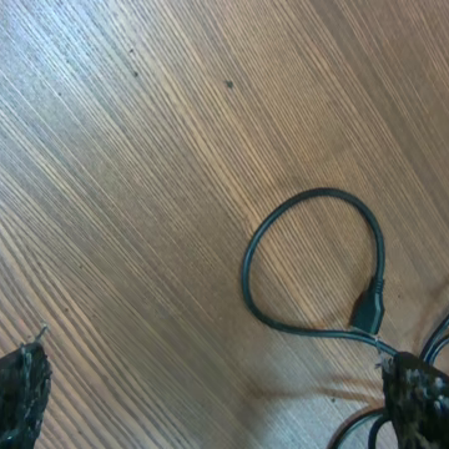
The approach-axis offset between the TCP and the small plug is 18.8 cm.
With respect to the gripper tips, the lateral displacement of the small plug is 11.5 cm right.
